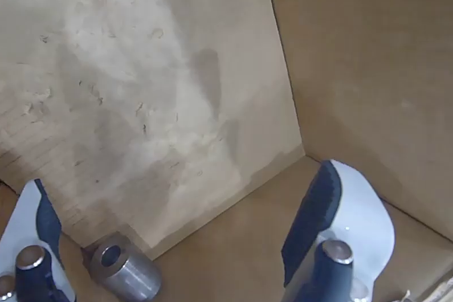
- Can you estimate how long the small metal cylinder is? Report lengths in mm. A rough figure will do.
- 66 mm
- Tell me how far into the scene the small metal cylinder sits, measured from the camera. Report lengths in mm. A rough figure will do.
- 218 mm
